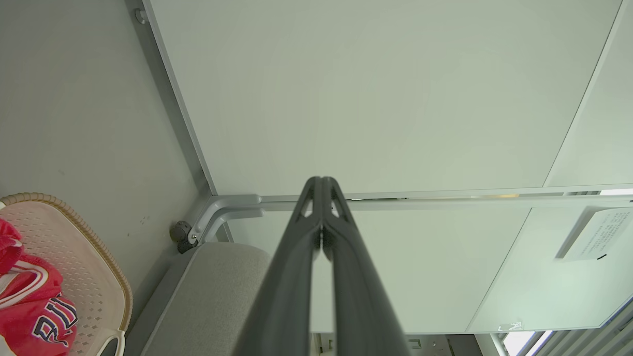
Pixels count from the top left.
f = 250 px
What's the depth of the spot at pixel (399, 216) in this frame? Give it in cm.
Approx. 95.5 cm
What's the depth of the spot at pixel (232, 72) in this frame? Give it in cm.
Approx. 67.5 cm
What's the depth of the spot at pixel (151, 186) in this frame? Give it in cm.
Approx. 70.3 cm
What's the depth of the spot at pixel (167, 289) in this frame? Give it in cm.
Approx. 63.6 cm
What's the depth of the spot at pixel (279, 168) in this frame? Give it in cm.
Approx. 85.4 cm
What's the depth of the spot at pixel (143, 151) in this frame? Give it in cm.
Approx. 67.3 cm
